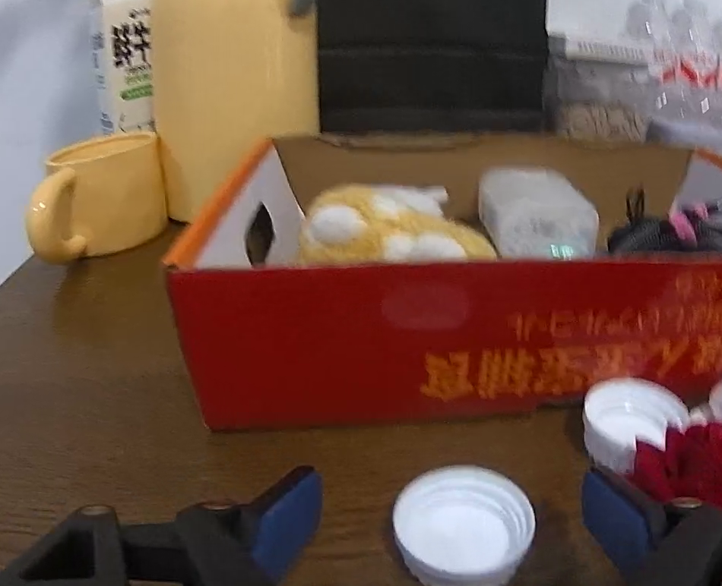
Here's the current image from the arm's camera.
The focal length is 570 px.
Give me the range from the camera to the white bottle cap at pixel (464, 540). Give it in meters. About 0.148 meters.
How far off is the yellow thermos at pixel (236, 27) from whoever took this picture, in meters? The depth is 0.378 meters.
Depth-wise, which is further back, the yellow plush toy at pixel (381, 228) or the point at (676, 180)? The point at (676, 180) is the farther one.
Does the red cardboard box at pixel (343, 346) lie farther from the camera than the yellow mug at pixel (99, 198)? Nope.
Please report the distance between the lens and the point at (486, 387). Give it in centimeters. Looks like 20.5 centimeters.
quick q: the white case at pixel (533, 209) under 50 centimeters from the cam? Yep.
